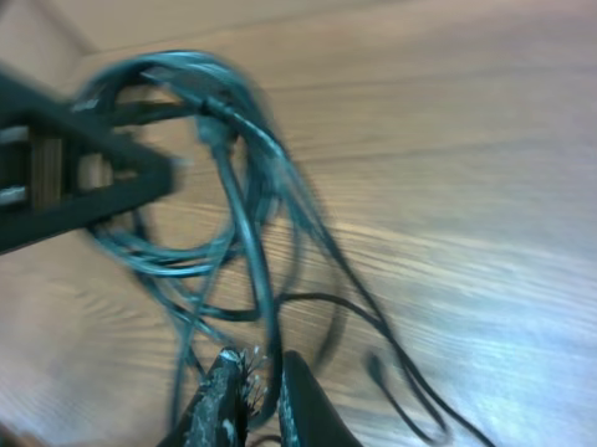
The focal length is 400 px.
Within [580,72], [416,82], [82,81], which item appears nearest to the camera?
[580,72]

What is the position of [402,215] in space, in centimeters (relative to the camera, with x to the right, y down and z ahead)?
(10.7, -0.9, 42.9)

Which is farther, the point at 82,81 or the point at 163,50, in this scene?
the point at 82,81

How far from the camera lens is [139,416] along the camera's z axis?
0.440 m

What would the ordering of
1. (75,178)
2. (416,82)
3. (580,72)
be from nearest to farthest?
(75,178)
(580,72)
(416,82)

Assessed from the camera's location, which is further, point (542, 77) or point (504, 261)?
point (542, 77)

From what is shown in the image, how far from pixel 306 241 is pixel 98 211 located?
0.327m

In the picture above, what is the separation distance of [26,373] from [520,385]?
603mm

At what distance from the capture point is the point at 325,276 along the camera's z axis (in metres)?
0.431

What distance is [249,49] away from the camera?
687 mm

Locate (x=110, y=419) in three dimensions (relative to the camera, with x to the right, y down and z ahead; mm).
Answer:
(-220, 228, 454)

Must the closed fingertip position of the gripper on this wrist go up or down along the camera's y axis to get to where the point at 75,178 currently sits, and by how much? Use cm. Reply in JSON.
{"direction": "up", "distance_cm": 5.1}

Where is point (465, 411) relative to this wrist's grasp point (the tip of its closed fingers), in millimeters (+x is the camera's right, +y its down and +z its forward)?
(139, 115, 234)

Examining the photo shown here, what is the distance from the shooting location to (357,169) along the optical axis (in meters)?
0.478

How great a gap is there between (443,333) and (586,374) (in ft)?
0.329

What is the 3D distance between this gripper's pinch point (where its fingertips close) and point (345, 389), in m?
0.304

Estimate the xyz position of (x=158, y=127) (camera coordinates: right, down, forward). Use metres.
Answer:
(-0.246, -0.169, 0.691)

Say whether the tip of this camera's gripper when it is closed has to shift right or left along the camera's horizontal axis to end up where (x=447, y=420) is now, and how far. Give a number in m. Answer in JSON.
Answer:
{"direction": "right", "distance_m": 0.125}

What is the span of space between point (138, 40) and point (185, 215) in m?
0.540

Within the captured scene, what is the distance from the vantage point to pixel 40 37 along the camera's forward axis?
0.895 meters

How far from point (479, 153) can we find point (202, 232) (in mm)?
342

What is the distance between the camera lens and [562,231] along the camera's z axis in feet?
1.188

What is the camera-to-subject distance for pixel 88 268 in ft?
1.939

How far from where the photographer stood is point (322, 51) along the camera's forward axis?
23.80 inches

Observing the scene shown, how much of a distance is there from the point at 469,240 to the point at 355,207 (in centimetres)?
12.2

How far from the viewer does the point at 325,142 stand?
0.517 meters
